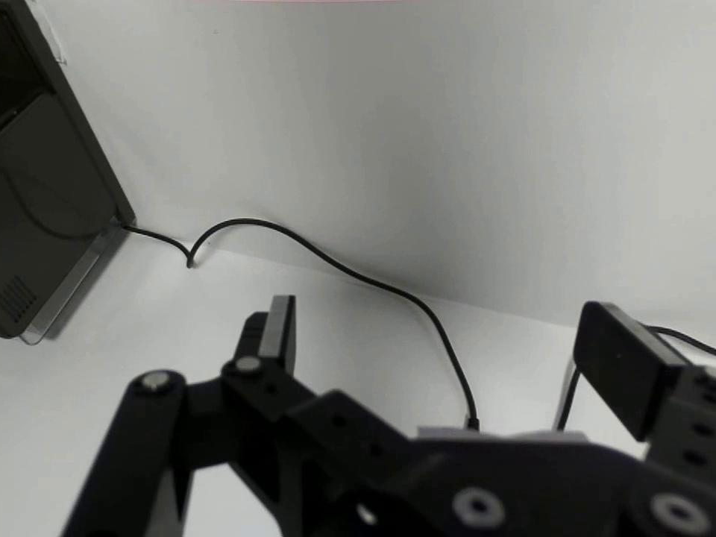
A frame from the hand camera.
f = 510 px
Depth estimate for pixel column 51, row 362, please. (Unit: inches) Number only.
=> 24.4
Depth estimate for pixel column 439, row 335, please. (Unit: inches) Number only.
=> 25.4
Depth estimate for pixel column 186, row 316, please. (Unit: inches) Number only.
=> 26.2
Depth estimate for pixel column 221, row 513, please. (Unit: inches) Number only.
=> 20.2
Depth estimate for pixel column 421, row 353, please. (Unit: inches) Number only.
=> 25.0
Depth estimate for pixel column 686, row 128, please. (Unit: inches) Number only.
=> 16.9
